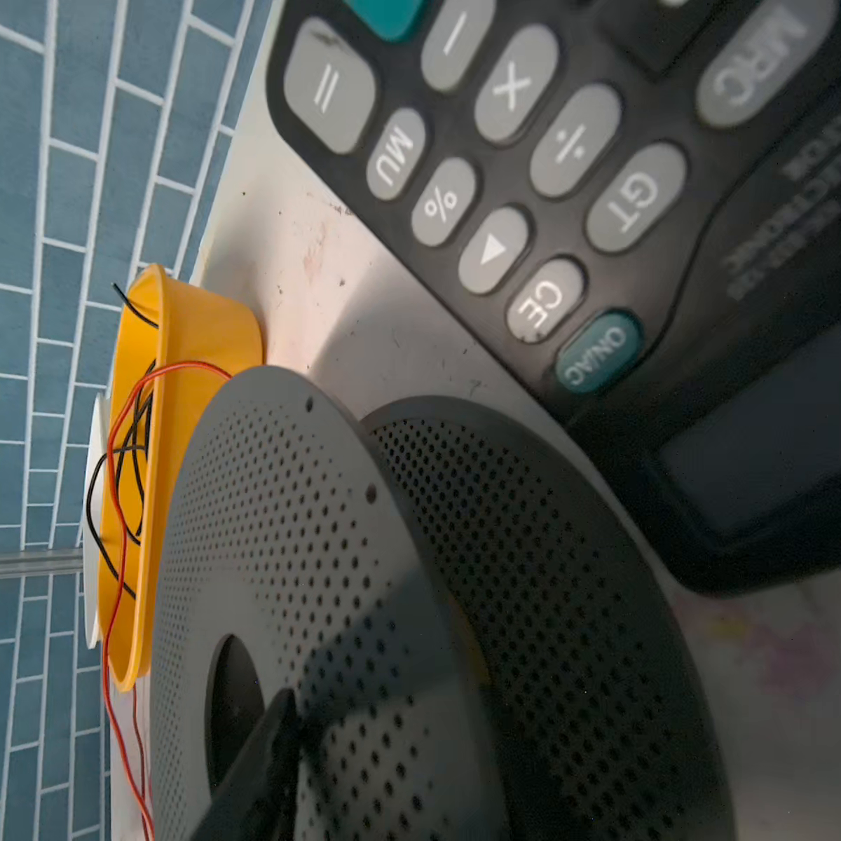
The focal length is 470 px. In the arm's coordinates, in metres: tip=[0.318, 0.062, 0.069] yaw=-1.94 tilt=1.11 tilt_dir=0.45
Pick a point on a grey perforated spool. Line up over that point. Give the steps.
Grey perforated spool: at (277, 545)
Going straight down, the gripper lands at: (374, 711)
Error right in the picture ~ -0.024 m
Error up in the picture ~ 0.029 m
Picture right, in the arm's axes = (cos(yaw), sin(yaw)) = (cos(-1.94), sin(-1.94)) = (-0.361, -0.933)
Picture up, in the arm's axes = (-sin(yaw), cos(yaw)) = (0.933, -0.361)
Move = error right * picture right + error up * picture up = -0.024 * (-0.361, -0.933) + 0.029 * (0.933, -0.361) = (0.036, 0.012) m
New position = tip + move = (0.318, 0.062) + (0.036, 0.012) = (0.354, 0.074) m
Length of the move = sqrt(0.036**2 + 0.012**2) = 0.038 m
Lined up already (within 0.02 m)? 0.038 >= 0.02, so no
